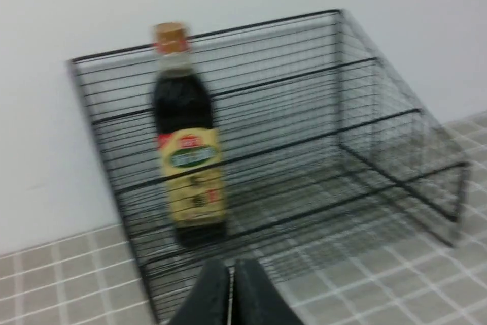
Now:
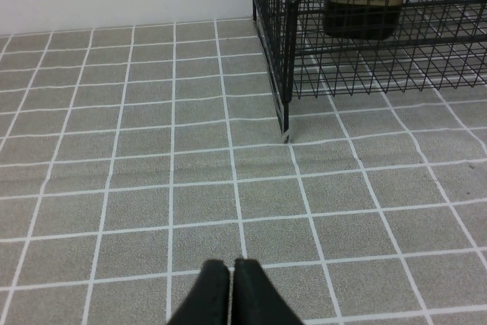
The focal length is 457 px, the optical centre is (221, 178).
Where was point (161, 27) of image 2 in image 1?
[41, 251]
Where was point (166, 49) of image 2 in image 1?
[48, 272]
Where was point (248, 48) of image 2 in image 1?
[121, 256]
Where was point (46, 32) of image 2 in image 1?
out of view
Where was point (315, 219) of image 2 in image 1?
out of view
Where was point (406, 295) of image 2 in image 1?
out of view
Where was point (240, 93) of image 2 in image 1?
[119, 308]
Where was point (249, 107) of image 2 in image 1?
[128, 321]
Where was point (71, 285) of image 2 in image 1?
out of view
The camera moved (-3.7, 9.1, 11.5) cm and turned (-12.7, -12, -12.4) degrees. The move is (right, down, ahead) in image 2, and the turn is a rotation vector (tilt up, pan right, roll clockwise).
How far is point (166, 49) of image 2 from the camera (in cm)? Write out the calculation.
Match in image 1: (48, 272)
Lens distortion: small
With the camera's turn undone = (48, 272) rotated by (12.7, 12, 12.4) degrees = (148, 141)
Disparity in y = 141 - 49 = 92 px
Pixels from centre = 141 - 178 = -37 px
Depth = (focal length · move down - pixels from centre · move ahead) / disparity = (457 · 9.1 - (-37) · 11.5) / 92 = (4158.7 - (-425.5)) / 92 = 4584.2 / 92 = 49.8 cm
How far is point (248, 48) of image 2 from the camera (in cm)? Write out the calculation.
Match in image 1: (121, 256)
Lens distortion: small
With the camera's turn undone = (121, 256) rotated by (12.7, 12, 12.4) degrees = (215, 141)
Disparity in y = 141 - 48 = 93 px
Pixels from centre = 141 - 178 = -37 px
Depth = (focal length · move down - pixels from centre · move ahead) / disparity = (457 · 9.1 - (-37) · 11.5) / 93 = (4158.7 - (-425.5)) / 93 = 4584.2 / 93 = 49.3 cm
